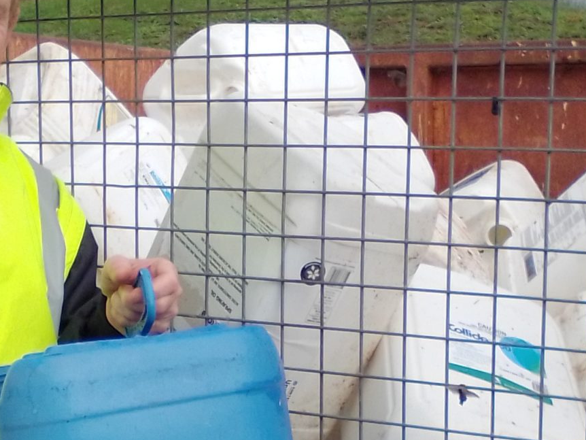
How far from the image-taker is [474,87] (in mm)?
3864

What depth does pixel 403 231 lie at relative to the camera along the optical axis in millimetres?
1739

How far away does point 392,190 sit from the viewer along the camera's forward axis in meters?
1.73

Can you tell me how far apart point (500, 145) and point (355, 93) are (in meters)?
1.56

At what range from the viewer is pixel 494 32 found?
501 inches

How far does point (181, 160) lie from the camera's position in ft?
7.61

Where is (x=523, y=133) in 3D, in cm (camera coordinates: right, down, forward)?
(79, -29, 365)

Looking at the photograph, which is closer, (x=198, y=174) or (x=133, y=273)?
(x=133, y=273)

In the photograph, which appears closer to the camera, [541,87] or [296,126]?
[296,126]

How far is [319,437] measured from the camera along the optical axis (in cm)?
181

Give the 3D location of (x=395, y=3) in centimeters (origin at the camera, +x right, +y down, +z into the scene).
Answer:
(14, -30, 151)

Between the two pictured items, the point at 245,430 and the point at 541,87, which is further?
the point at 541,87

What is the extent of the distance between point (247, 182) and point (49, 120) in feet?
3.73

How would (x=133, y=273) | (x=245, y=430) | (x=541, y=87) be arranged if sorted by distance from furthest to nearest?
1. (x=541, y=87)
2. (x=133, y=273)
3. (x=245, y=430)

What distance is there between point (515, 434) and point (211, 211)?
2.04ft

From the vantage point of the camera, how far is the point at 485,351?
179cm

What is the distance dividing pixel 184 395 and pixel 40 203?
461mm

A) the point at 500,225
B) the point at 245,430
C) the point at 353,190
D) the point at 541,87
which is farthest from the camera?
the point at 541,87

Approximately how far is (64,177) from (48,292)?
0.74 metres

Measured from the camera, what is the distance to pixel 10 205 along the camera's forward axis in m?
1.41

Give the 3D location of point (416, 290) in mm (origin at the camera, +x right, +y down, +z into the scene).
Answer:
(211, 121, 1798)

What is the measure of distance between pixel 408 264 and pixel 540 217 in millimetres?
1003

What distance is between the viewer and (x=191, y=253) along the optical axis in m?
1.78
